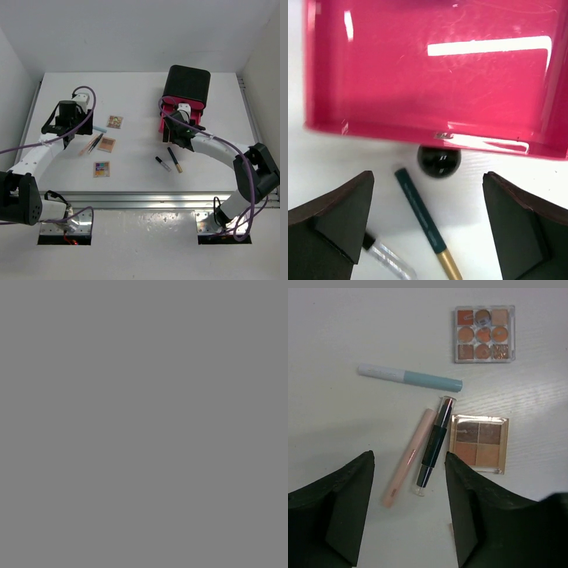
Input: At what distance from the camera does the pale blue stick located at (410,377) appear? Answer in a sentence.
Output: The depth of the pale blue stick located at (410,377) is 27.0cm.
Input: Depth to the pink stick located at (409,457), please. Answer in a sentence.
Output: Seen from the camera, the pink stick located at (409,457) lies at a depth of 27.6cm.
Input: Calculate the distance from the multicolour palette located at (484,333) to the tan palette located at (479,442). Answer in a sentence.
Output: The 3D distance between the multicolour palette located at (484,333) and the tan palette located at (479,442) comes to 13.1cm.
